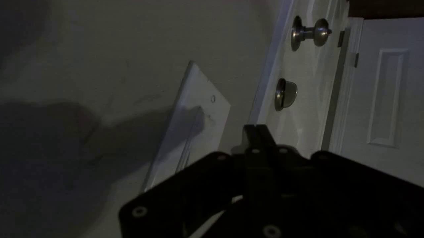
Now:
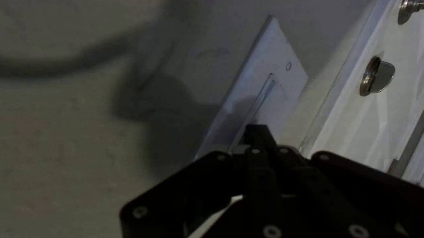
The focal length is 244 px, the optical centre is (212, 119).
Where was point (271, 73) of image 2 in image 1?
[200, 107]
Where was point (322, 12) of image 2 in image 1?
[232, 52]
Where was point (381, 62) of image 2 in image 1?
[286, 82]
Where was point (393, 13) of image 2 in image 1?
[287, 44]
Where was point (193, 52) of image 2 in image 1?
[130, 100]
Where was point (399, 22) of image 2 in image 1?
[293, 49]
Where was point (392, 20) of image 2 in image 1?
[287, 48]
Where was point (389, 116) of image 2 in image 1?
[303, 123]
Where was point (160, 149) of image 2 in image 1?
[110, 193]
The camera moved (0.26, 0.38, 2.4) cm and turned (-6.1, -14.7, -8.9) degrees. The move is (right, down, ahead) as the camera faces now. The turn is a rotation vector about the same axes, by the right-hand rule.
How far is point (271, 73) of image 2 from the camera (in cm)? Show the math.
Match in image 1: (200, 107)
Lens distortion: small
Without the rotation = (200, 107) rotated by (6.1, 14.7, 8.9) degrees = (268, 83)
Parallax in y = 83 − 73 = 10 px
Pixels from centre = 83 − 119 = -36 px
Depth = (focal length × move down − pixels from centre × move ahead) ÷ parallax = (244 × 0.38 − (-36) × 2.4) ÷ 10 = (92.72 − (-86.4)) ÷ 10 = 179.12 ÷ 10 = 17.9 cm
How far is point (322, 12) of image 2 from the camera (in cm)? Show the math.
Match in image 1: (232, 52)
Lens distortion: small
Without the rotation = (232, 52) rotated by (6.1, 14.7, 8.9) degrees = (313, 27)
Parallax in y = 27 − 12 = 15 px
Pixels from centre = 27 − 119 = -92 px
Depth = (focal length × move down − pixels from centre × move ahead) ÷ parallax = (244 × 0.38 − (-92) × 2.4) ÷ 15 = (92.72 − (-220.8)) ÷ 15 = 313.52 ÷ 15 = 20.9 cm
